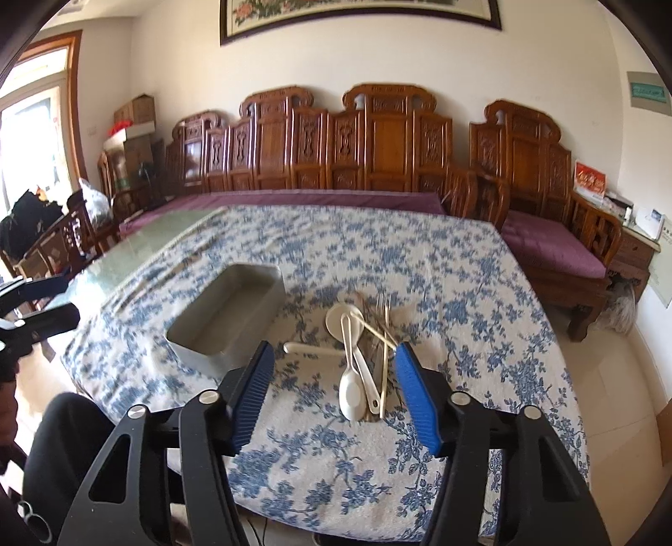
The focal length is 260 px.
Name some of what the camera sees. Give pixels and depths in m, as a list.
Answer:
- grey metal tray (229, 320): 0.414 m

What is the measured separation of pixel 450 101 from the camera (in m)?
1.076

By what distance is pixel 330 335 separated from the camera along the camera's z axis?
1.256 ft

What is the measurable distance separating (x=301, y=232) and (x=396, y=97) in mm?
1080

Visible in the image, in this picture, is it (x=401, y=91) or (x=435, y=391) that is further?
(x=401, y=91)

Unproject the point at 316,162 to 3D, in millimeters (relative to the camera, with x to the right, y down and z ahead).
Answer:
(-106, -710, 1399)

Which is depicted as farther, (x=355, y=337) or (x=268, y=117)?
(x=268, y=117)

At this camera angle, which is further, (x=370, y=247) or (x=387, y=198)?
(x=387, y=198)

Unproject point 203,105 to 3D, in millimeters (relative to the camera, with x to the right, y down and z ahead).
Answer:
(-978, -1331, 1412)

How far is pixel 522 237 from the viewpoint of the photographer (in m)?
0.819

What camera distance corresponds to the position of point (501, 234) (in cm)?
82.6

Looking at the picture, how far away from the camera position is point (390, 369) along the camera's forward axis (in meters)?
0.326

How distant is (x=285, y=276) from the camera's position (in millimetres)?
518

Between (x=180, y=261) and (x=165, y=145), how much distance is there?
6.122ft

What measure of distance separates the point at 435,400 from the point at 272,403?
0.266 metres

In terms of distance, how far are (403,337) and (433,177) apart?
1187 millimetres

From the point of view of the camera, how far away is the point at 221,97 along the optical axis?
4.468 ft

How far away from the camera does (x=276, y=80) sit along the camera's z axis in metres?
1.243
